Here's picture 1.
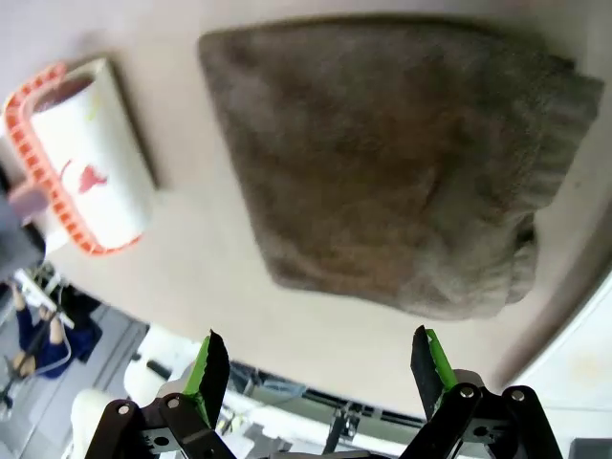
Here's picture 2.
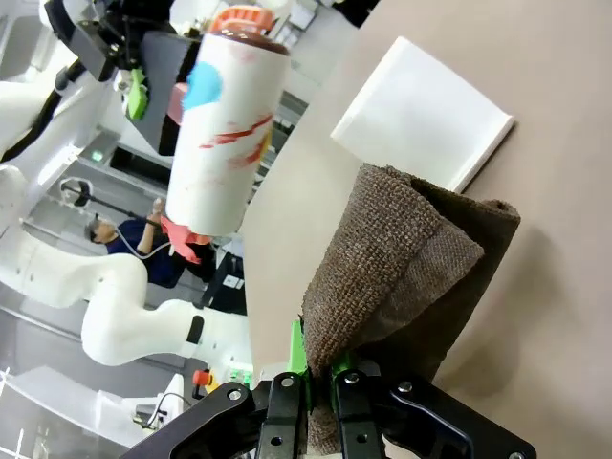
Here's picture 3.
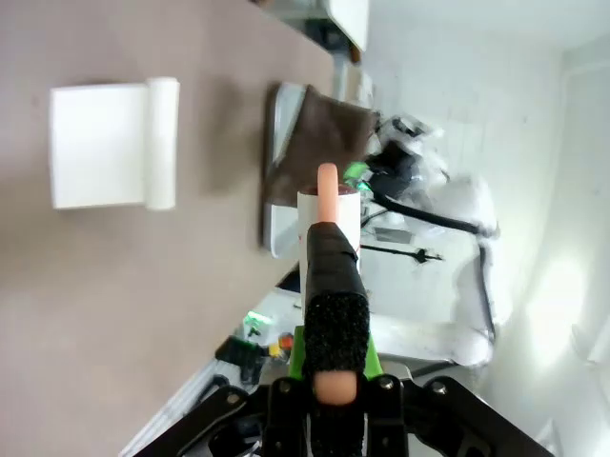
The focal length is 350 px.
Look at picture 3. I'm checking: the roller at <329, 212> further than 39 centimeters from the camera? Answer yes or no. No
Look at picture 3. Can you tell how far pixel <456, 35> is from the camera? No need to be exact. Judging by eye, pixel <456, 35> is 304 centimeters from the camera.
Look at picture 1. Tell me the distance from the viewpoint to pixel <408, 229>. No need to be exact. The distance between the lens and pixel <408, 229> is 17 centimeters.
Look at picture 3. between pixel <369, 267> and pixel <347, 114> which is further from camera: Between pixel <347, 114> and pixel <369, 267>, the one that lies farther from the camera is pixel <369, 267>.
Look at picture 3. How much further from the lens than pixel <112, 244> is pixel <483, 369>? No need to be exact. The distance from the camera to pixel <483, 369> exceeds that to pixel <112, 244> by 337 centimeters.
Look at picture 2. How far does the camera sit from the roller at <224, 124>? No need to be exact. The roller at <224, 124> sits 16 centimeters from the camera.
